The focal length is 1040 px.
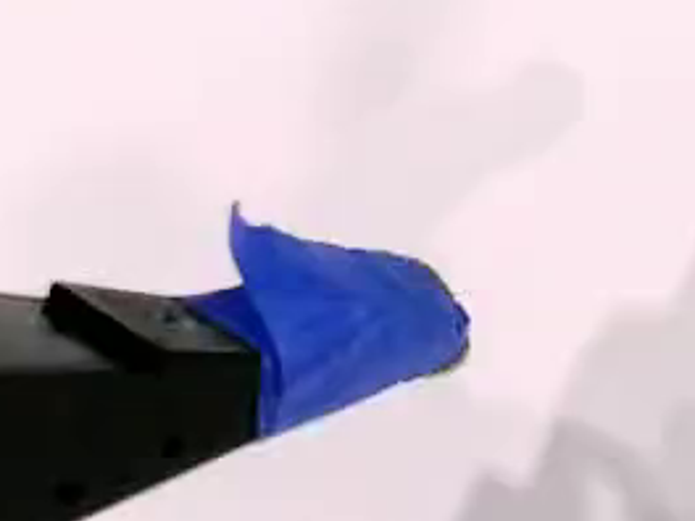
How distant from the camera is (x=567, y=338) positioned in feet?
0.59

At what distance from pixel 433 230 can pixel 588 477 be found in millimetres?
55

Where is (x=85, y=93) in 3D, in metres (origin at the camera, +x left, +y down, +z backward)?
(0.059, -0.037, -0.253)

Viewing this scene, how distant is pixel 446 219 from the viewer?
0.639 ft

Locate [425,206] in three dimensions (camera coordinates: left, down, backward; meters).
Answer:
(-0.015, -0.010, -0.198)

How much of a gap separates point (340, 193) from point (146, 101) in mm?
58

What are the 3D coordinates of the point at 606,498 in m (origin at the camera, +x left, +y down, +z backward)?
(-0.044, 0.041, -0.172)

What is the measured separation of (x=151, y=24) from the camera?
9.51 inches

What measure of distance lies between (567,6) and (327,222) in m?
0.06

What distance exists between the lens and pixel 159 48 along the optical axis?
0.24 metres

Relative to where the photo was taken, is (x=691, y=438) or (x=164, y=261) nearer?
(x=691, y=438)

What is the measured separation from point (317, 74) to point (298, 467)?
7.8cm

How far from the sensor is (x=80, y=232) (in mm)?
254

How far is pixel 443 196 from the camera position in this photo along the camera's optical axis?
196 millimetres

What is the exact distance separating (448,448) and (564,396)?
0.03 metres

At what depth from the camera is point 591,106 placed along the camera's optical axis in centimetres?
17.9

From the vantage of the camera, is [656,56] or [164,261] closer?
[656,56]

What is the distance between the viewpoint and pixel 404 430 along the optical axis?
197mm

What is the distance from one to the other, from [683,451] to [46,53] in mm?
177

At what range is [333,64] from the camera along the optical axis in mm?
212
